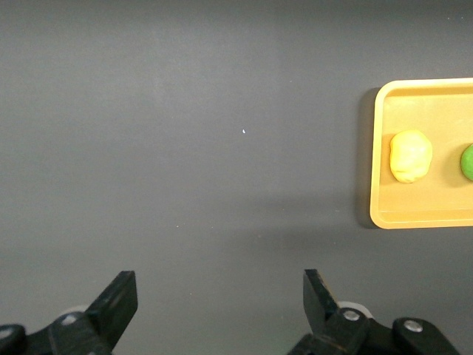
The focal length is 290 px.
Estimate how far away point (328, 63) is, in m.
0.50
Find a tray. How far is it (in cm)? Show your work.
Position in the image: (436, 107)
Edges: (421, 80), (421, 226)
Size in the image = 226 - 80 = 146 px
True size ≈ 26.0 cm
Distance = focal length × true size / size in the image = 290 × 26.0 / 146 = 51.6 cm
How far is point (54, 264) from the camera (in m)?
0.56
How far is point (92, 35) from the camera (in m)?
0.49
